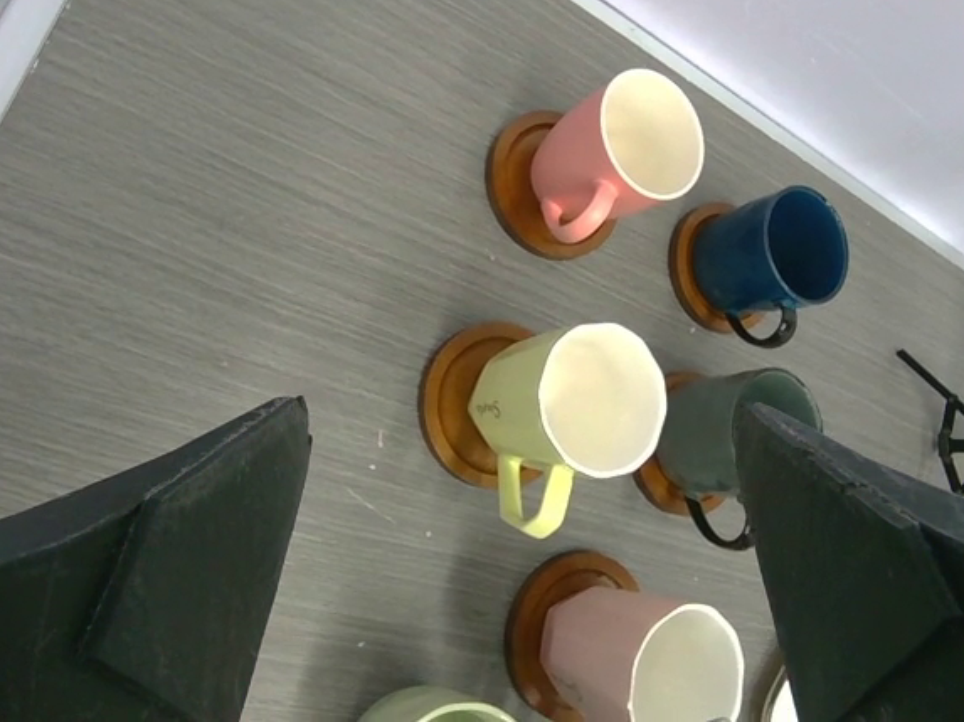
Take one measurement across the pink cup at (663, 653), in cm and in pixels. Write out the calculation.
Physical size ≈ 11.9 cm
Opposite edges: (542, 653), (742, 653)
Size in pixels = 742 - 542 = 200 px
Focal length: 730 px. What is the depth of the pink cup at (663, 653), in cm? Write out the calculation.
Depth = focal length × physical size / size in pixels = 730 × 11.9 / 200 = 43.4 cm
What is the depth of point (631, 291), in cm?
56.4
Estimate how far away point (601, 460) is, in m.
0.398
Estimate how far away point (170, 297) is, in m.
0.398
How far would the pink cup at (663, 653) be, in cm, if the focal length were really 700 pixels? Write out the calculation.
Depth = focal length × physical size / size in pixels = 700 × 11.9 / 200 = 41.6 cm
